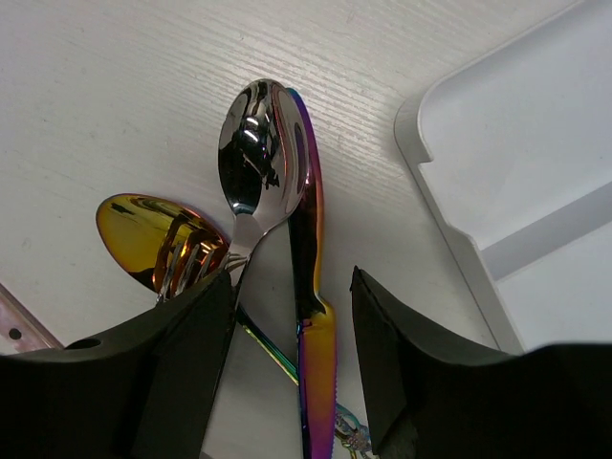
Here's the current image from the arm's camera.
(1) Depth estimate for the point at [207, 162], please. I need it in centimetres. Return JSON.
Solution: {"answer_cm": 17.0}
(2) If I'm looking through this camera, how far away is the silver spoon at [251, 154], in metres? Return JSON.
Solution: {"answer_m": 0.144}
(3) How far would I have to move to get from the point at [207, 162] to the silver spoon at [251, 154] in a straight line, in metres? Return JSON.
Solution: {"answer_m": 0.035}
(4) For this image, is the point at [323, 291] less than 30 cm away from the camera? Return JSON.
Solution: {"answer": true}
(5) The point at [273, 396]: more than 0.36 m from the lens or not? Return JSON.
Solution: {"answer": false}
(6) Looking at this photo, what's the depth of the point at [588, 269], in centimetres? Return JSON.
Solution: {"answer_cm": 17.9}
